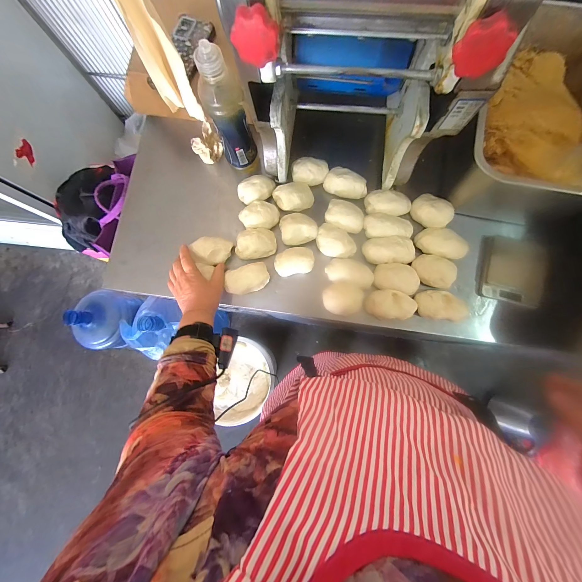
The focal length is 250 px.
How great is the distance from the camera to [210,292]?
464mm

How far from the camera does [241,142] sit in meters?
0.477

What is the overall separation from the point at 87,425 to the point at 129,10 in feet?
5.591

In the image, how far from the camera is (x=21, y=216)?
3.978 feet

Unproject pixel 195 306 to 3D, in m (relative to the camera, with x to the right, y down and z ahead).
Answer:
(-0.171, 0.029, 0.444)

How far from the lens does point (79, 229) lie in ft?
2.478

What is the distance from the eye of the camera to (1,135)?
2.368 feet

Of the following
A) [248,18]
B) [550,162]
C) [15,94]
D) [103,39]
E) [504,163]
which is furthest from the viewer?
[103,39]

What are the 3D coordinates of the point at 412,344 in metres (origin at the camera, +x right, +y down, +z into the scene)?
(0.611, 0.269, 1.245)

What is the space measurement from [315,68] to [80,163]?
3.467ft

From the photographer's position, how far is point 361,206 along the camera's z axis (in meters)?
0.529

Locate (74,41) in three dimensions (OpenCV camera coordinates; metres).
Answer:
(-0.756, -0.869, 0.860)

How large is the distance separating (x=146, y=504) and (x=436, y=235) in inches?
21.47

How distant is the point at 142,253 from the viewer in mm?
557

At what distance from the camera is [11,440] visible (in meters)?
1.259

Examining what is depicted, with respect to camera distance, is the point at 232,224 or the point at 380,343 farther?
the point at 380,343

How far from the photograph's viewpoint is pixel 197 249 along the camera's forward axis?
488mm

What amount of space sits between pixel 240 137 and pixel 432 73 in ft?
1.042

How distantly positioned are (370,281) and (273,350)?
94.6 cm

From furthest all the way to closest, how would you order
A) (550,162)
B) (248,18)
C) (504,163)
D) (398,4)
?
(504,163) > (550,162) > (398,4) > (248,18)

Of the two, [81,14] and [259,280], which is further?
[81,14]

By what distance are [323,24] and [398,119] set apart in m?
0.209
